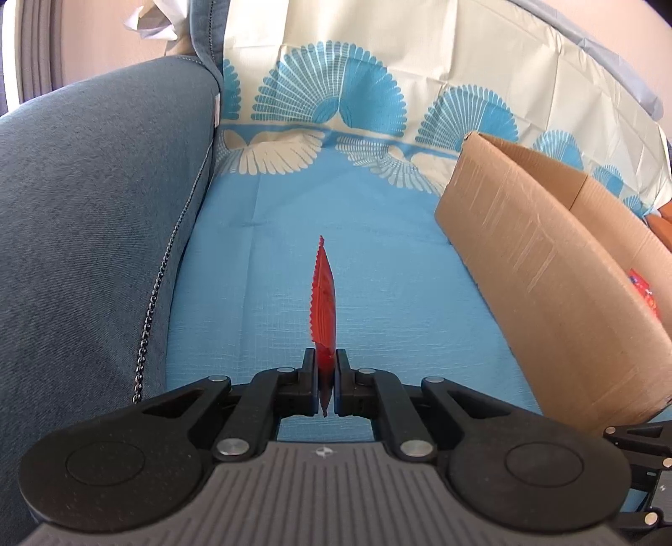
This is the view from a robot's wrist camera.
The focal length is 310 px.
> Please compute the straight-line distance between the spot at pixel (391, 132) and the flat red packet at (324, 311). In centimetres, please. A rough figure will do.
49
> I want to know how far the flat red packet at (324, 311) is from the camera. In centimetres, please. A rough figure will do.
12
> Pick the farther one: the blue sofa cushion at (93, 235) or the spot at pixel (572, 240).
spot at pixel (572, 240)
